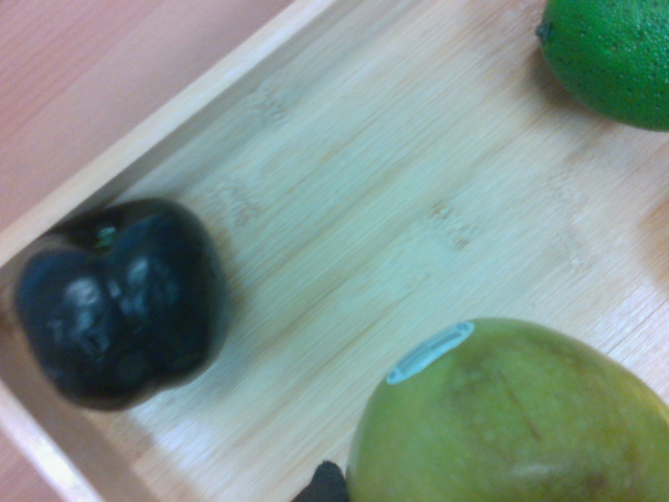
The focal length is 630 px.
How far into the scene is the spot at (228, 423), counting from the camera? Answer in millimeters.
225
What's the range from the camera to the spot at (129, 344)? Answer in millimeters.
180
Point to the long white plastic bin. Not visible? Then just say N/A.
N/A
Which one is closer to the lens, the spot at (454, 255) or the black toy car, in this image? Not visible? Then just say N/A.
N/A
